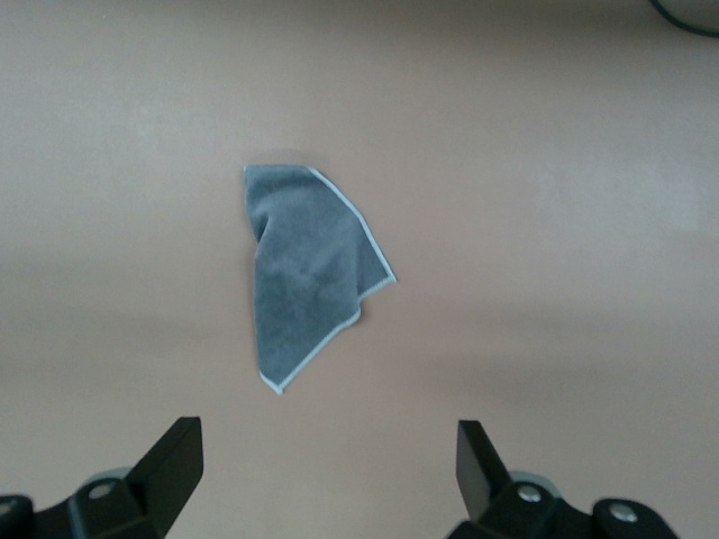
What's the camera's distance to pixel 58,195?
About 53.1 cm from the camera.
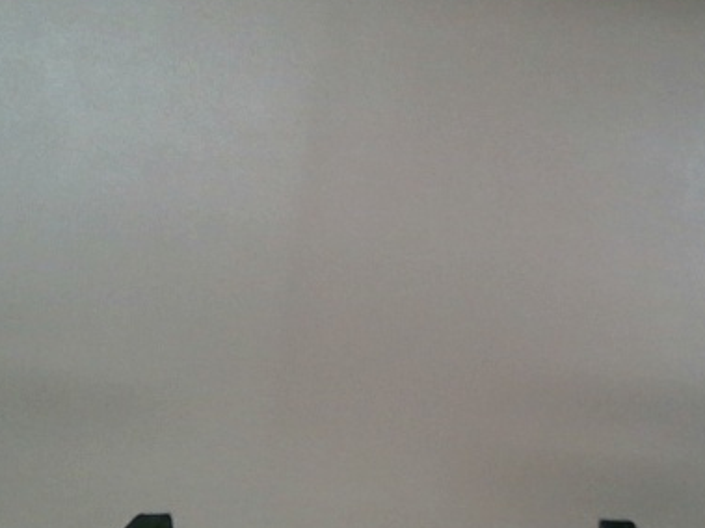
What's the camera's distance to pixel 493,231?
About 54.4 cm from the camera.
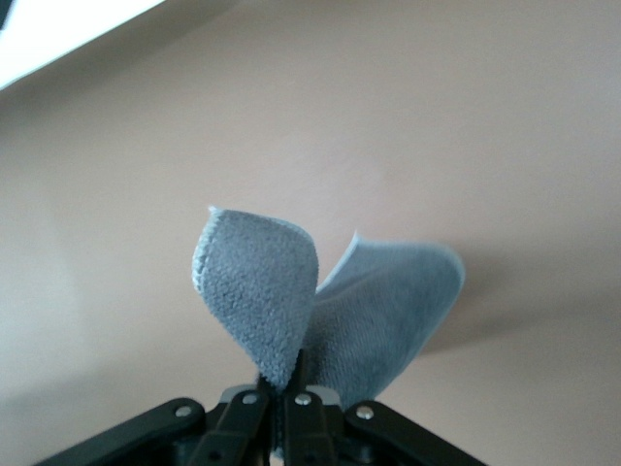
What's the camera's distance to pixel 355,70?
About 41.8 cm from the camera.
